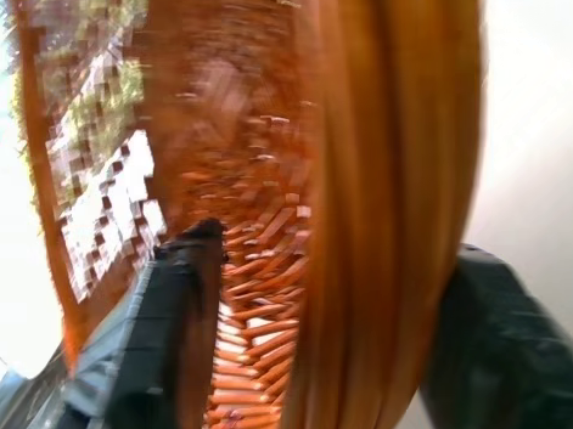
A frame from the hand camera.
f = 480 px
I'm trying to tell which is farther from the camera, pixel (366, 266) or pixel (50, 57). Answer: Pixel (50, 57).
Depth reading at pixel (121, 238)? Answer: 0.205 meters.
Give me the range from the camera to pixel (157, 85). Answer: 0.209 meters.
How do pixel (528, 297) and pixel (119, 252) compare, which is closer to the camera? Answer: Pixel (528, 297).
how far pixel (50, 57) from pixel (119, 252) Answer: 0.088 meters.
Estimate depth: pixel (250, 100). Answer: 0.198 meters.
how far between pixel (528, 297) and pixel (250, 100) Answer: 0.149 meters.
